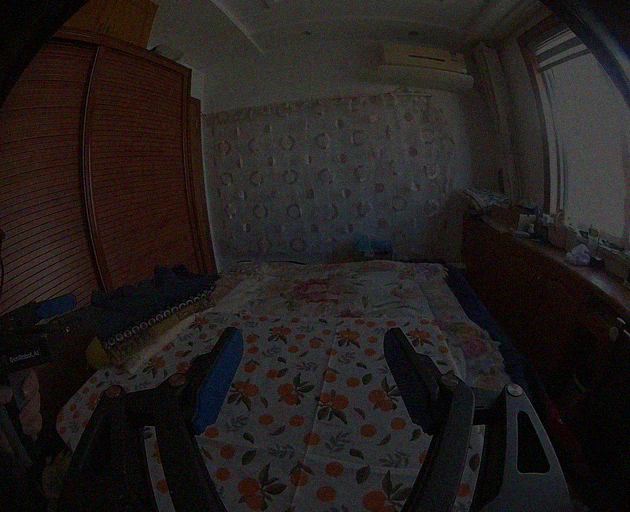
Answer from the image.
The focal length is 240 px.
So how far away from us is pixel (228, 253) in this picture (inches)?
95.6

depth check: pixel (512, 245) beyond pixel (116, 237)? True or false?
True

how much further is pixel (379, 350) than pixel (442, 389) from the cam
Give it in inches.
13.1

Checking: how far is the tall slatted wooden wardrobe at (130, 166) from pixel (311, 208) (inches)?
62.1

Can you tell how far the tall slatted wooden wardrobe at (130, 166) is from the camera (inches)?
30.6

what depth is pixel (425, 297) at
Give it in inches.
42.4

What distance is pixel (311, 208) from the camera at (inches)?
84.3

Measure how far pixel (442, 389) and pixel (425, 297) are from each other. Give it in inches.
44.2

